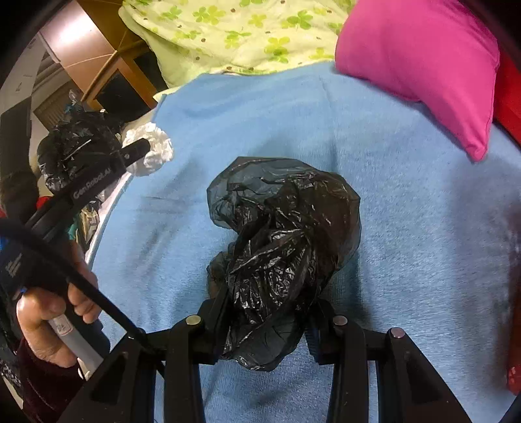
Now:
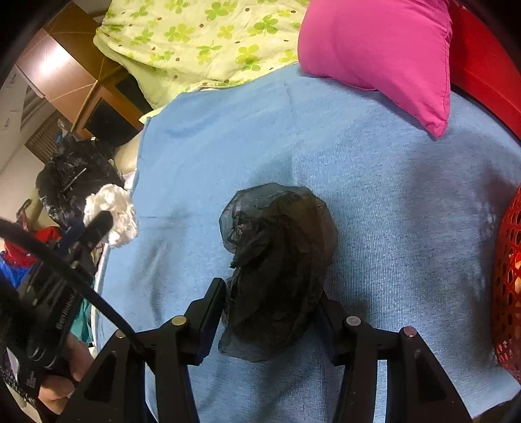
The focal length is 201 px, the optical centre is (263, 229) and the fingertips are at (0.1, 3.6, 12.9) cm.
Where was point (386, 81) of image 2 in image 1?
[435, 95]
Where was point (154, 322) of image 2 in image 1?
[149, 319]
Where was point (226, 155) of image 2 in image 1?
[251, 141]
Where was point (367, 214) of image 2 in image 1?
[417, 228]
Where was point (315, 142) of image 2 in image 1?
[361, 141]
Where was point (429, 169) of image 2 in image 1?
[470, 190]
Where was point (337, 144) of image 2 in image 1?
[385, 148]
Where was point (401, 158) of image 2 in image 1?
[445, 175]
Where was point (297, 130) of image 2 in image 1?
[337, 126]
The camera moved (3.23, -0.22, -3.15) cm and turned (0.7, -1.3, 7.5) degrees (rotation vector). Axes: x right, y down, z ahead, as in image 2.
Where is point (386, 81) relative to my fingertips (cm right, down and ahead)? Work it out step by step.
In image 1: (435, 95)
Lens distortion: too large to triangulate
Estimated depth ≈ 15.0 cm
Right of the camera ≈ 14.1 cm
Down from the camera ≈ -17.0 cm
From the fingertips = (right, down, depth) - fingertips = (14.1, -17.0, 15.0) - (0.1, 3.6, 12.9) = (14.0, -20.6, 2.1) cm
Between the fingers? no
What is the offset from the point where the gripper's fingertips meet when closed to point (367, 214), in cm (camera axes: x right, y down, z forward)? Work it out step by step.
In image 1: (417, 228)
Lens distortion: too large to triangulate
Estimated depth ≈ 14.6 cm
Right of the camera ≈ 8.4 cm
Down from the camera ≈ -1.2 cm
From the fingertips = (right, down, depth) - fingertips = (8.4, -1.2, 14.6) - (0.1, 3.6, 12.9) = (8.3, -4.8, 1.7) cm
Between the fingers? no
